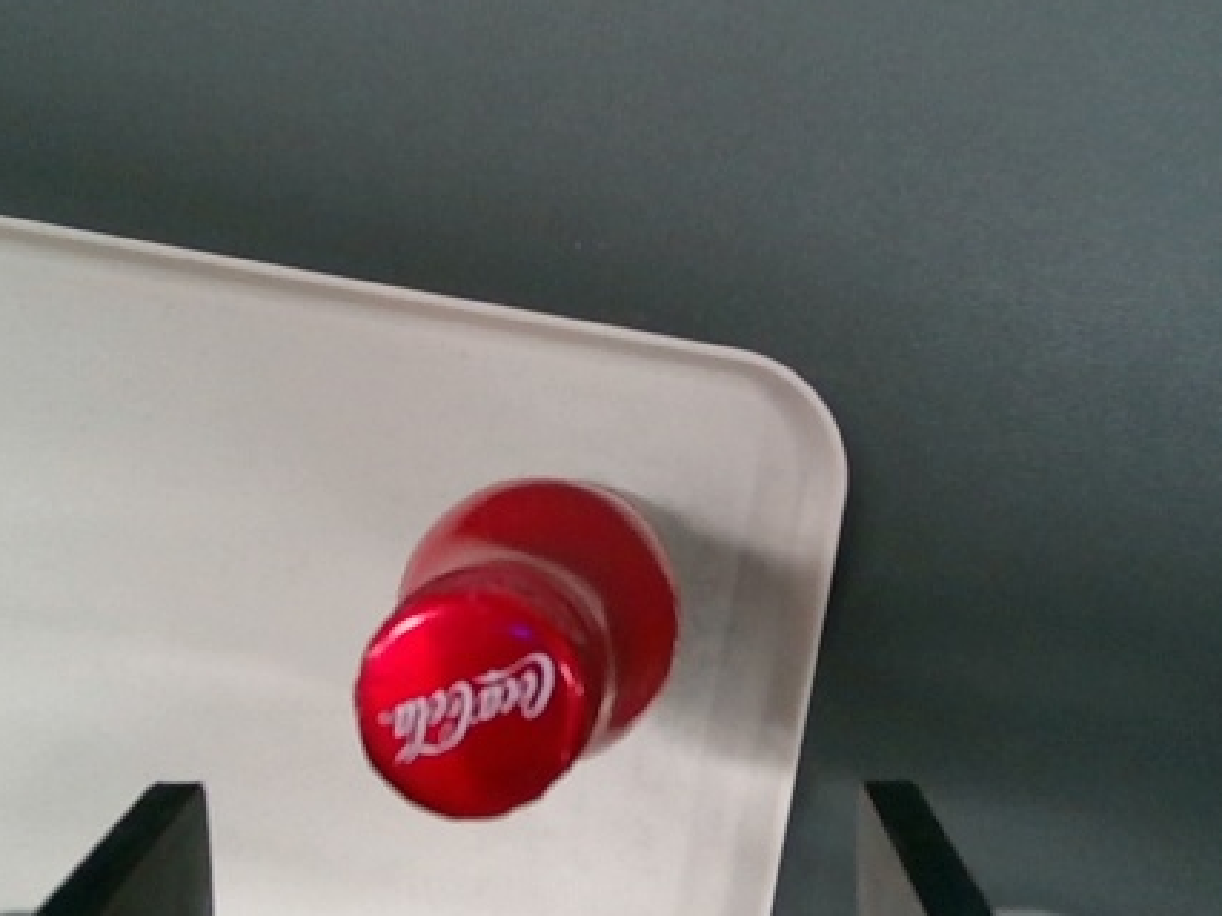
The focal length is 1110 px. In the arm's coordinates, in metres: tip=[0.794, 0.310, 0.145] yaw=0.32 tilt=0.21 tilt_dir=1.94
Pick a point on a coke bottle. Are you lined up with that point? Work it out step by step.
Coke bottle: pixel (510, 654)
Going straight down, the gripper lands at: (567, 661)
Error right in the image ≈ 0.002 m
Error up in the image ≈ 0.025 m
Image right, in the arm's axes = (cos(yaw), sin(yaw)) = (cos(0.32), sin(0.32)) = (0.949, 0.315)
Image up, in the arm's axes = (-sin(yaw), cos(yaw)) = (-0.315, 0.949)
Move = error right · image right + error up · image up = 0.002 · (0.949, 0.315) + 0.025 · (-0.315, 0.949) = (-0.006, 0.024) m
Target = tip + move = (0.794, 0.310) + (-0.006, 0.024) = (0.788, 0.334) m
Distance to move = √((-0.006)² + 0.024²) = 0.025 m
Lined up (within 0.02 m)? 0.025 ≥ 0.02, so no
